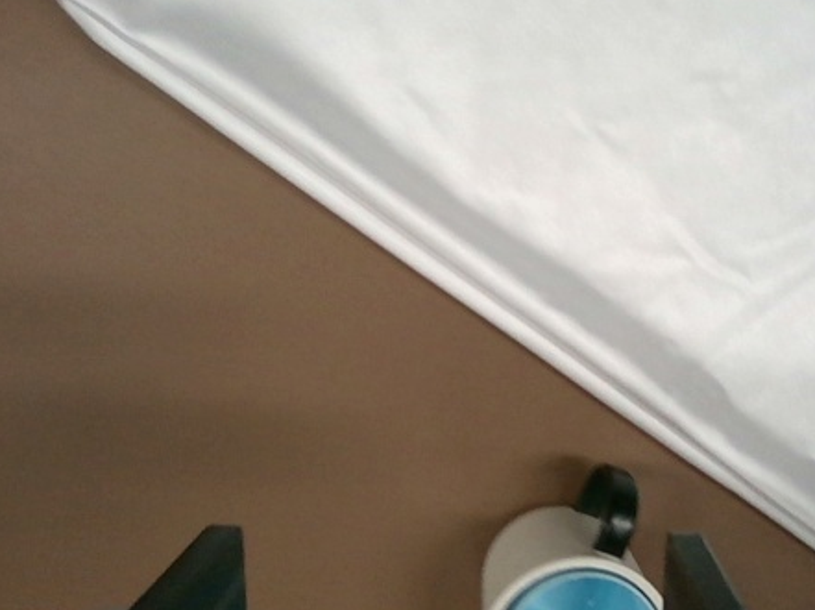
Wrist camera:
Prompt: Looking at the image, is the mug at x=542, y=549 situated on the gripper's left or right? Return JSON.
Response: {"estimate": "right"}

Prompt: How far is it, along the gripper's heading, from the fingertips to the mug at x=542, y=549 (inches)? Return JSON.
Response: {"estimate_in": 7.0}

